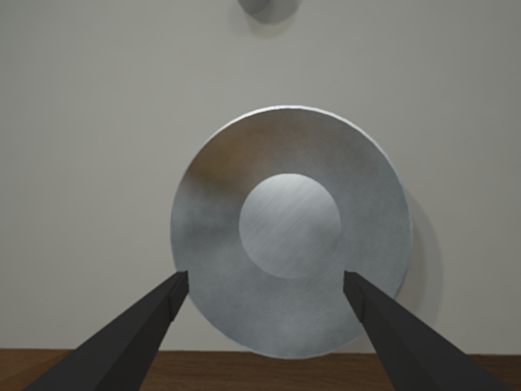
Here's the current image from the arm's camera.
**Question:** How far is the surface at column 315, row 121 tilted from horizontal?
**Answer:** 54 degrees

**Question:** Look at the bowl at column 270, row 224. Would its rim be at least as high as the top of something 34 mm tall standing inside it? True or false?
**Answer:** true

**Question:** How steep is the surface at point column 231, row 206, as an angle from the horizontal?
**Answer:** 45 degrees

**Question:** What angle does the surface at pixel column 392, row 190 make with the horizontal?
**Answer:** 54 degrees

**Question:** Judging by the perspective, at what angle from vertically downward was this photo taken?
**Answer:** 21 degrees

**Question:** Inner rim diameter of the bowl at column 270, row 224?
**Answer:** 255 mm

